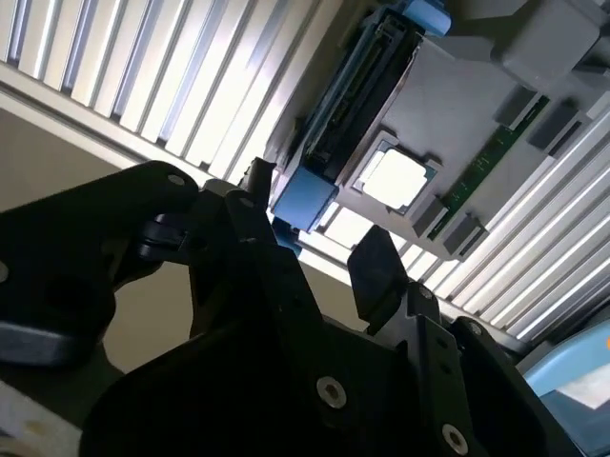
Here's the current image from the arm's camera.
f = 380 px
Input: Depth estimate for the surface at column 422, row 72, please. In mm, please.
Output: approximately 281mm
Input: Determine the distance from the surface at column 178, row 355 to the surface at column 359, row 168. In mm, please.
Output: approximately 261mm
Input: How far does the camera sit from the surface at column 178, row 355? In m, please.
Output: approximately 0.069m
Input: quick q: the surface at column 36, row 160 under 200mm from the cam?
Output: nope
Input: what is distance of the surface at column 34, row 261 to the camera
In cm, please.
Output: approximately 6.5cm
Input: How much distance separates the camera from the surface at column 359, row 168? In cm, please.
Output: approximately 31.0cm
